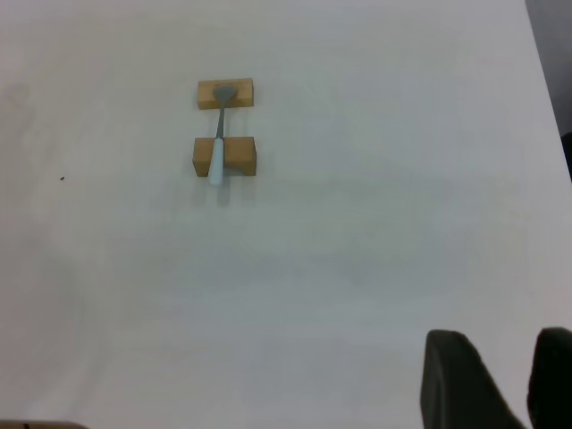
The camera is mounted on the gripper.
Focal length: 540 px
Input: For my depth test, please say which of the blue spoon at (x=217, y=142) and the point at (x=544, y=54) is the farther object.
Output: point at (x=544, y=54)
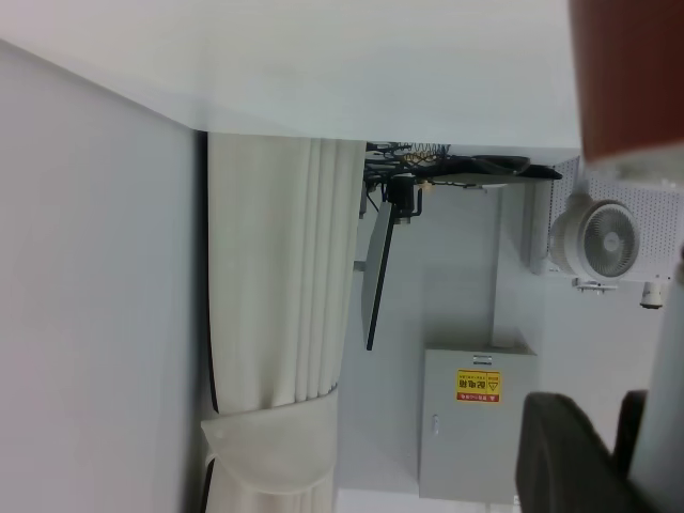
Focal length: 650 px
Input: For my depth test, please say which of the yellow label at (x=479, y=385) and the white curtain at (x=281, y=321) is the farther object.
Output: yellow label
